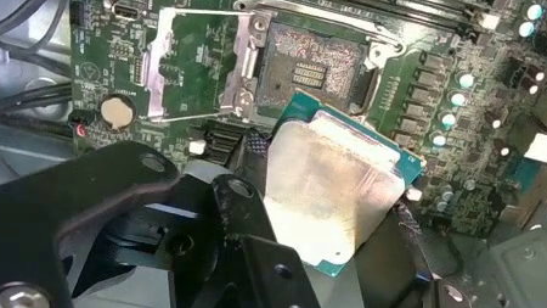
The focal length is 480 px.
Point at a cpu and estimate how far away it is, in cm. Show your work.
Location: (328, 191)
Edges: (268, 153), (381, 221)
Apparent span = √((381 − 268)² + (221 − 153)²) = 132 px
Actual span ≈ 4.1 cm
Depth = focal length × actual span ÷ apparent span = 480 × 4.1 ÷ 132 = 14.9 cm
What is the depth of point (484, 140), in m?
0.316
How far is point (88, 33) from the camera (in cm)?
28.2
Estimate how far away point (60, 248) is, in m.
0.076
